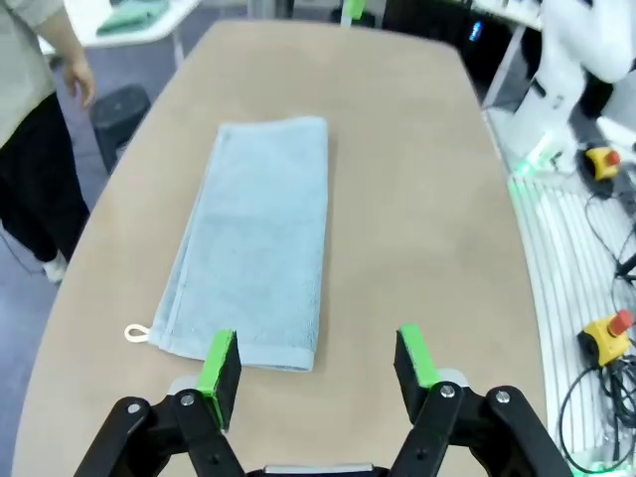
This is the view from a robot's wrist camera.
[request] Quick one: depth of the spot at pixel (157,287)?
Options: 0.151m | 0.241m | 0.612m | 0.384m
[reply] 0.384m
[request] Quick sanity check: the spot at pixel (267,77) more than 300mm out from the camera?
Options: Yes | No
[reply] Yes
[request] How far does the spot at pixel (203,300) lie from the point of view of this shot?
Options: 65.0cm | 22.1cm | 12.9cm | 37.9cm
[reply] 37.9cm
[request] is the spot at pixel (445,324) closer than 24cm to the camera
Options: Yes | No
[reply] No
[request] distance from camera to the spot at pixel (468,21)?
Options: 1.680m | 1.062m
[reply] 1.680m
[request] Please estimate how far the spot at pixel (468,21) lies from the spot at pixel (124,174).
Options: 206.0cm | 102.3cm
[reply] 206.0cm
